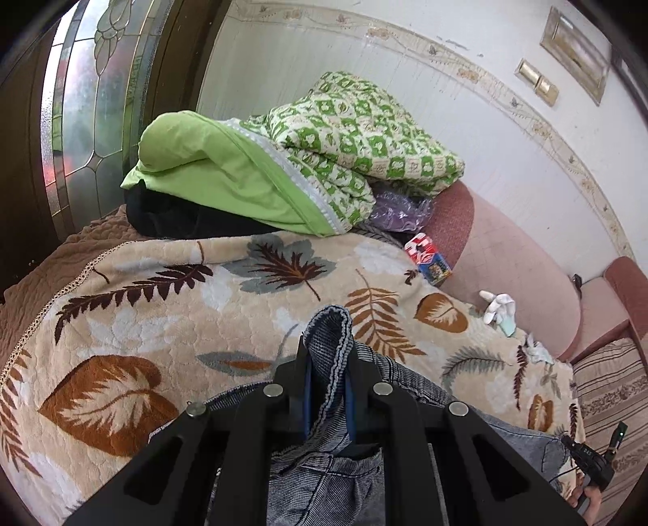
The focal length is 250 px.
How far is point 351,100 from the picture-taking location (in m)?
0.426

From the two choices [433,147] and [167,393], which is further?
[433,147]

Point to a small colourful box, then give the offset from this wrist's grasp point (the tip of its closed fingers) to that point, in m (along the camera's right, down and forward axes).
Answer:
(429, 259), offset (0.239, -0.078, 0.393)

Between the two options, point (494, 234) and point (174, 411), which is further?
point (494, 234)

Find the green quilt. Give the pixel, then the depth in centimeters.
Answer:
(348, 134), 39.2 centimeters

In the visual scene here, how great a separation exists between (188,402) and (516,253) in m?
0.733

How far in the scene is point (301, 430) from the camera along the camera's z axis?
2.46 inches

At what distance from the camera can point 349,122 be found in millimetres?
403

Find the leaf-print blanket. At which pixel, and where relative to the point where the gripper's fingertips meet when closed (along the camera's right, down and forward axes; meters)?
(161, 307), offset (-0.189, -0.001, 0.116)

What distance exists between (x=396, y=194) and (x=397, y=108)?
233 mm

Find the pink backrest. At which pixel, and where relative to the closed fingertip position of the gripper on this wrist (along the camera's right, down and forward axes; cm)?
(518, 263), offset (50.9, -7.3, 37.0)

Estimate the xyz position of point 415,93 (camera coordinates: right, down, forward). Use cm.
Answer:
(27.8, -55.5, 55.3)

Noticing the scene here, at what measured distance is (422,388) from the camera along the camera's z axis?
0.123 metres

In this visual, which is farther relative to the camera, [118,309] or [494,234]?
[494,234]

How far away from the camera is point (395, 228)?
545 millimetres

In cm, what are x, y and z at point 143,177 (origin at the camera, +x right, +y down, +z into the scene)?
(-29.7, -16.8, 30.7)

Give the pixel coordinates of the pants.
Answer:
(328, 477)

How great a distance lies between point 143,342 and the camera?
0.681 ft

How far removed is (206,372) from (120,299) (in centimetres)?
13.6

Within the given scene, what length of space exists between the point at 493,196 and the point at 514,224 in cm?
11.8

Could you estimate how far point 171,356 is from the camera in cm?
21.5

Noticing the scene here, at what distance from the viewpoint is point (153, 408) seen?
167 millimetres
